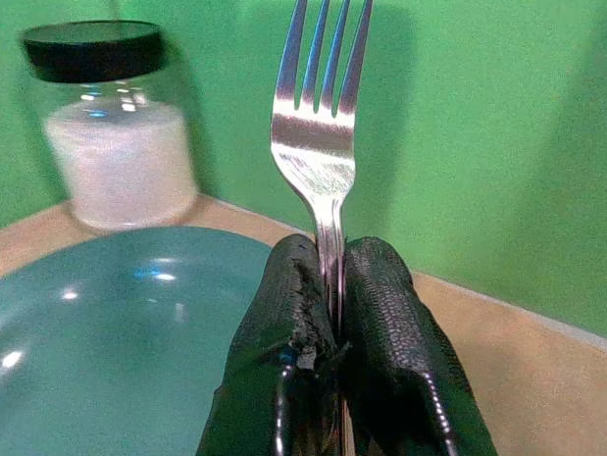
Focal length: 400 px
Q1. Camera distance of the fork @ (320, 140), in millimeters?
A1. Measured from the camera, the fork @ (320, 140) is 119 millimeters away.

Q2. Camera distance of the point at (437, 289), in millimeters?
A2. Measured from the camera, the point at (437, 289) is 322 millimeters away.

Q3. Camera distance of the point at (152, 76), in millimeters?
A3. Measured from the camera, the point at (152, 76) is 317 millimeters away.

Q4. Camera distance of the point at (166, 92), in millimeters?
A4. Measured from the camera, the point at (166, 92) is 337 millimeters away.

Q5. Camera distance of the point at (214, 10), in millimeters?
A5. Measured from the camera, the point at (214, 10) is 320 millimeters away.

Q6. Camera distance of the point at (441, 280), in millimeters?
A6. Measured from the camera, the point at (441, 280) is 332 millimeters away.

